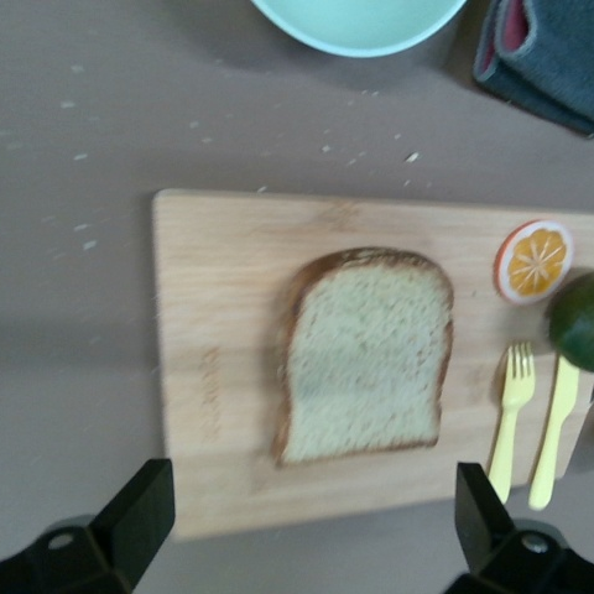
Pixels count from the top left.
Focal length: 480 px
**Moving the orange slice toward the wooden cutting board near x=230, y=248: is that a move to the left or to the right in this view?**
left

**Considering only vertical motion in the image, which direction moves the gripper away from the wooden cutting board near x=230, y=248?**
down

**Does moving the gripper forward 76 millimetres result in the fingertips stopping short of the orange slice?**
yes

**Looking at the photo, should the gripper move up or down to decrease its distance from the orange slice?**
up

